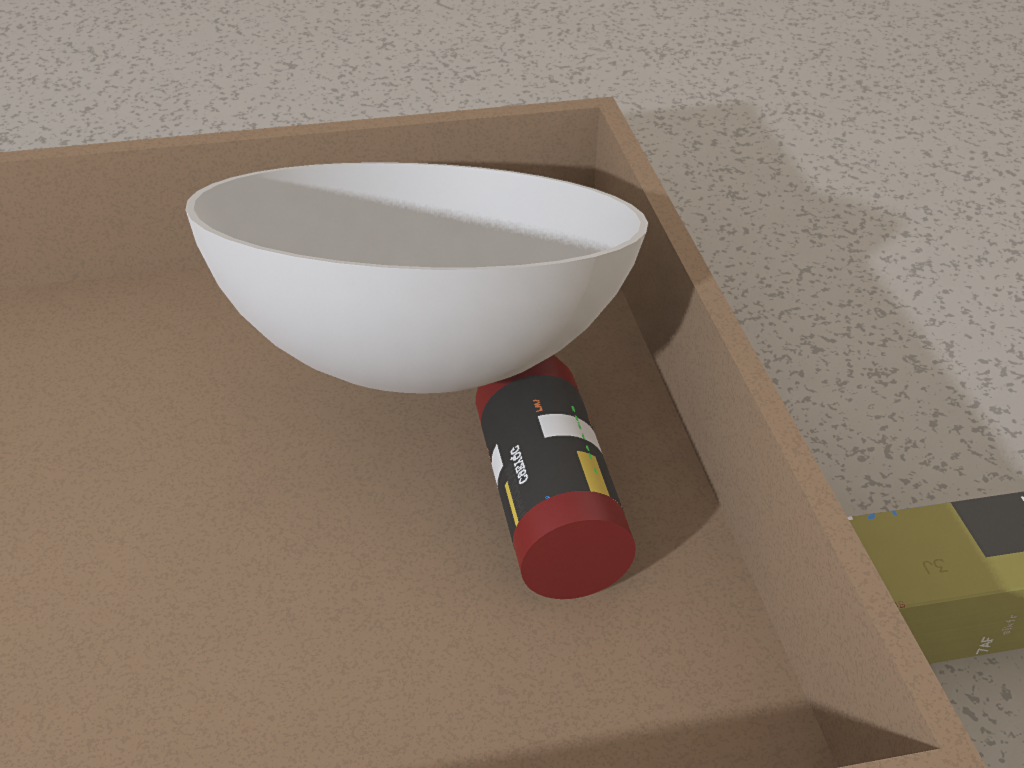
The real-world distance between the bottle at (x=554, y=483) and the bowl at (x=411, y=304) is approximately 10 centimetres.
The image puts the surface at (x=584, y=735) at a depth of 42 centimetres.
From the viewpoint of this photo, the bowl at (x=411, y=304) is 40 centimetres away.
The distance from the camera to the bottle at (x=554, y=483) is 45 centimetres.
